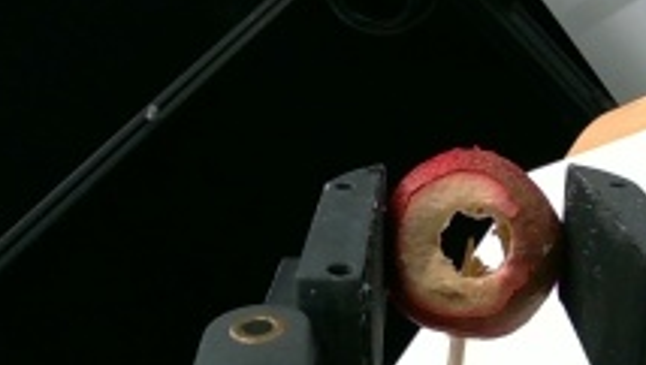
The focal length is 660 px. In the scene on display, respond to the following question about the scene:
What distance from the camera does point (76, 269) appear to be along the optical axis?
1.184m

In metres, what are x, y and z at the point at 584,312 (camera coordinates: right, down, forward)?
(0.037, 0.019, 0.089)

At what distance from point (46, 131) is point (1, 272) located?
248 mm

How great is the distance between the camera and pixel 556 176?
1.779 ft

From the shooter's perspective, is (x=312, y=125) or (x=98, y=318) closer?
(x=98, y=318)

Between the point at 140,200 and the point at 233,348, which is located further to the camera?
the point at 140,200

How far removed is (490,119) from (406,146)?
0.818ft

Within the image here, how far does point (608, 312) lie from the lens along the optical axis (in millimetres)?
81

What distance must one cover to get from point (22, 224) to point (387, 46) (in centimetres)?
81.2

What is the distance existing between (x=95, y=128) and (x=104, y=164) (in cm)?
7.2

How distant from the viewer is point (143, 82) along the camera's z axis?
50.25 inches

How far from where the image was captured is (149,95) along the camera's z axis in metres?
1.277

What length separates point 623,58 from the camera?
1678mm

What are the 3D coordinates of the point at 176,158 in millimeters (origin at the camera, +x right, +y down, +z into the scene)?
(-265, -45, 1276)

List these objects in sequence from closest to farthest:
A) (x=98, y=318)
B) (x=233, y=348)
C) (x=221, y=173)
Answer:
1. (x=233, y=348)
2. (x=98, y=318)
3. (x=221, y=173)

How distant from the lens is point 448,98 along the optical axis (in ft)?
4.993

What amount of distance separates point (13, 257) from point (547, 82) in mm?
1158

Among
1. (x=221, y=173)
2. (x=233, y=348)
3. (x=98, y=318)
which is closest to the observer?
(x=233, y=348)

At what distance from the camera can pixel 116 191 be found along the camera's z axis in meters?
1.227

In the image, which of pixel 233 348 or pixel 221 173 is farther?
pixel 221 173

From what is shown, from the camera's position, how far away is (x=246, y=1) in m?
1.377

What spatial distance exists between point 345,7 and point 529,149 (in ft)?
1.854

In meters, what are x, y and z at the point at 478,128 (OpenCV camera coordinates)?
(0.376, -0.130, 1.540)
